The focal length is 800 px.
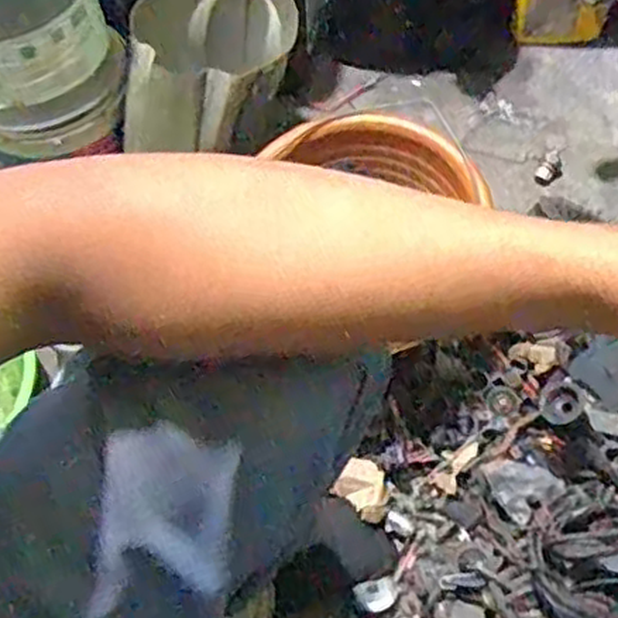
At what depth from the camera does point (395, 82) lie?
40.99 inches

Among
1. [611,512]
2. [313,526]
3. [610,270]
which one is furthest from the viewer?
[313,526]

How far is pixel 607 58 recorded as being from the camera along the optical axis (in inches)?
40.84

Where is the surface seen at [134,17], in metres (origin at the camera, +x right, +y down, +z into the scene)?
(-0.201, -0.336, 0.904)

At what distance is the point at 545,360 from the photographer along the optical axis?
2.573 ft

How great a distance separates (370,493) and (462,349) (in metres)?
0.17

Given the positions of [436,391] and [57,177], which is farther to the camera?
[436,391]

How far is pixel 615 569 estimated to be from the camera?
2.201 feet

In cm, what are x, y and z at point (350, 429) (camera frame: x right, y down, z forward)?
(4.1, 11.9, 80.3)

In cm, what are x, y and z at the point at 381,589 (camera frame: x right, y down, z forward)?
(6.8, 26.1, 76.0)

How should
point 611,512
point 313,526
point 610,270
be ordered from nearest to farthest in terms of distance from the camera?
point 610,270
point 611,512
point 313,526

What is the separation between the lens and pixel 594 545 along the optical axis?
0.70m

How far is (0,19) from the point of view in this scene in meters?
0.75

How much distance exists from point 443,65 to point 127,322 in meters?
0.88

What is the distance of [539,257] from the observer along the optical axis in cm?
30.7

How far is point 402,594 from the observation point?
2.490 ft

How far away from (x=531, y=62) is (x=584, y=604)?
67.7cm

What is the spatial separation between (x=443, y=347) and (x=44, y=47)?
480mm

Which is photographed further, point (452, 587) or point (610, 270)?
point (452, 587)

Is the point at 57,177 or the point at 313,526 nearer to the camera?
the point at 57,177

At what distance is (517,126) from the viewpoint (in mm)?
1020

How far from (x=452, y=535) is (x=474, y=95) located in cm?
59.8
